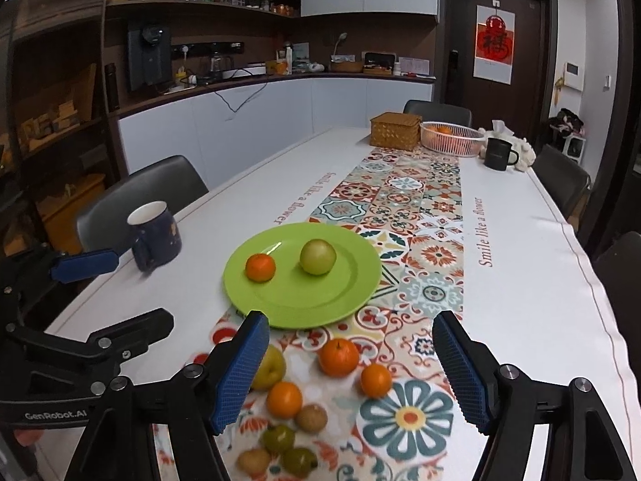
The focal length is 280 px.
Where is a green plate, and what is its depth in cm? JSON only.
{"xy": [297, 299], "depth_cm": 35.3}
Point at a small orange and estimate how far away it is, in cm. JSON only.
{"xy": [284, 400], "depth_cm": 21.6}
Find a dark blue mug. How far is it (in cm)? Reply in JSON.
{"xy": [158, 242], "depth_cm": 37.9}
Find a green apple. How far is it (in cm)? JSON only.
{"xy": [272, 369], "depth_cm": 23.6}
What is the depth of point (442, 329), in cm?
10.6
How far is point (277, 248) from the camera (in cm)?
43.7
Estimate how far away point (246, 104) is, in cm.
130.4
